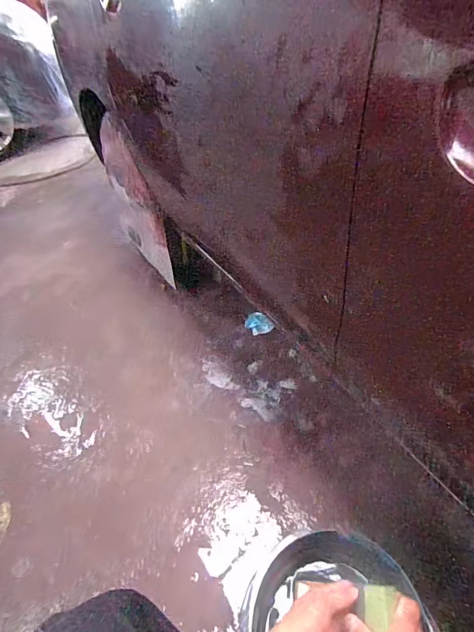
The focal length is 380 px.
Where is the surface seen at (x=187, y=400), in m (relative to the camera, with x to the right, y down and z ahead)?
(-0.137, 0.242, 1.076)

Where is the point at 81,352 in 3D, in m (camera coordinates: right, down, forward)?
(-0.495, 0.121, 1.254)

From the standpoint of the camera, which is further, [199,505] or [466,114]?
[199,505]

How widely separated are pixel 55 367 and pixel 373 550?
3.226ft

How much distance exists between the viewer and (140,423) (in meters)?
1.018

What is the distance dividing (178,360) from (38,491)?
480mm

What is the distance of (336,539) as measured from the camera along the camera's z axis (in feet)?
1.915

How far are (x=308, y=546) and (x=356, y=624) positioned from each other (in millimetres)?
142

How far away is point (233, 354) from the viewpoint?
46.88 inches

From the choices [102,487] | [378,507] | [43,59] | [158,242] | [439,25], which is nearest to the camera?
[439,25]

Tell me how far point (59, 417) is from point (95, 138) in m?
0.929

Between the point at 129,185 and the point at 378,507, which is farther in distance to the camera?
the point at 129,185

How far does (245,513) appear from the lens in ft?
2.702

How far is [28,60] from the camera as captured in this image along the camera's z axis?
206.9 cm

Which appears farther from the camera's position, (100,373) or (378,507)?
(100,373)

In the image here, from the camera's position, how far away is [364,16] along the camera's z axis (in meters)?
0.354

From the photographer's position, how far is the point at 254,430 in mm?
990

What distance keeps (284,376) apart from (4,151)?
2072mm

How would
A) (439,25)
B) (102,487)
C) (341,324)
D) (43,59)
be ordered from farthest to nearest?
(43,59) → (341,324) → (102,487) → (439,25)

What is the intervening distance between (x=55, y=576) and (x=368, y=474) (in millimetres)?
665

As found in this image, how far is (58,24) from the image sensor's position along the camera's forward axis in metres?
1.333

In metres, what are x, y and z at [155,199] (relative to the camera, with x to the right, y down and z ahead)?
(-0.236, -0.338, 1.149)

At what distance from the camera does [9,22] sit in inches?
72.36
